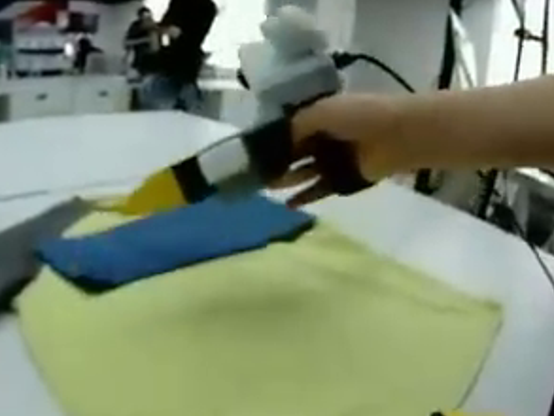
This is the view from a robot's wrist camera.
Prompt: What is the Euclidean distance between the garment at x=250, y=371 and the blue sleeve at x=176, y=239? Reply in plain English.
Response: The distance separating the garment at x=250, y=371 and the blue sleeve at x=176, y=239 is roughly 17.9 centimeters.

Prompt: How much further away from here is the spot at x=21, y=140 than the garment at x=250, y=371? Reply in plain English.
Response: Subtracting the depth of the garment at x=250, y=371 from that of the spot at x=21, y=140 gives 45.4 centimeters.

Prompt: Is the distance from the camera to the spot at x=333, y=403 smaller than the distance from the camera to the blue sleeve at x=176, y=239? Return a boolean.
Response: True

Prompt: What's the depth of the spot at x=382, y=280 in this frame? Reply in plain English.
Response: As far as I can tell, the spot at x=382, y=280 is 38.3 centimeters from the camera.

